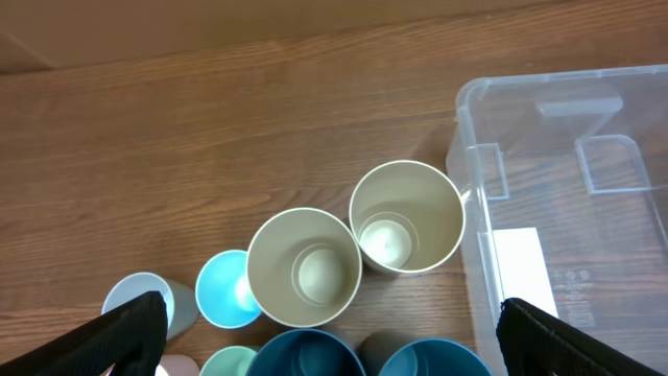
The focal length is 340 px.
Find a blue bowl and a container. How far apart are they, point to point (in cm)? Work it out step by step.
Blue bowl: at (228, 306), depth ≈ 36.7 cm
Container: at (557, 161), depth ≈ 44.2 cm
Difference across the image ≈ 44.1 cm
Depth difference = 44.2 - 36.7 = 7.5 cm
Distance = √(difference across the image² + depth difference²) = √(44.1² + 7.5²) = 44.7 cm
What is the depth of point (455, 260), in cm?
41.6
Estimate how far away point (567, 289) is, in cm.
39.4
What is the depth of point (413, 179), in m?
0.306
